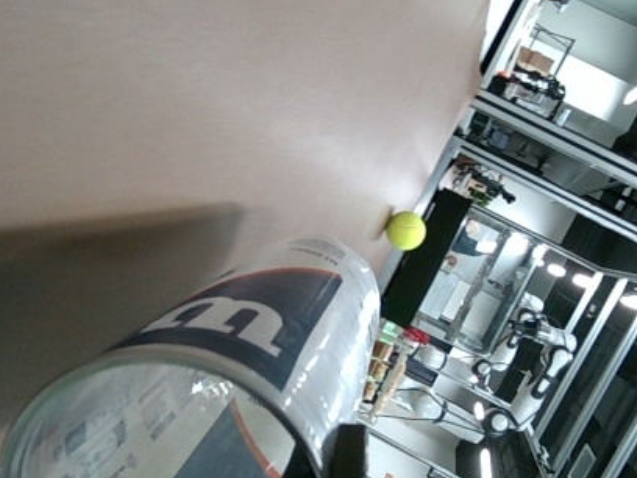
Please determine whether the can seen at (202, 386) is closer to the camera than the point at (27, 283). Don't guess: give "none" if it isn't shown.
No.

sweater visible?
No.

